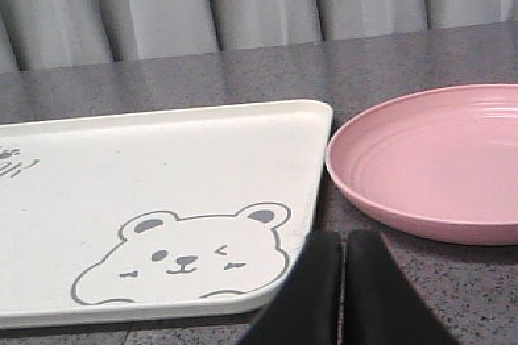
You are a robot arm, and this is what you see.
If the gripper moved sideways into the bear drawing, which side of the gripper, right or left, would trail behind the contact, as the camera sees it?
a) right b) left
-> a
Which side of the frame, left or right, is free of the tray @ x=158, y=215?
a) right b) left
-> a
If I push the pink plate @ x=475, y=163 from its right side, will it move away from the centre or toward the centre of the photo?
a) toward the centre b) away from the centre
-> a
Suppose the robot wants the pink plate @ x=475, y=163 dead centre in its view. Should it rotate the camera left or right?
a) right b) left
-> a
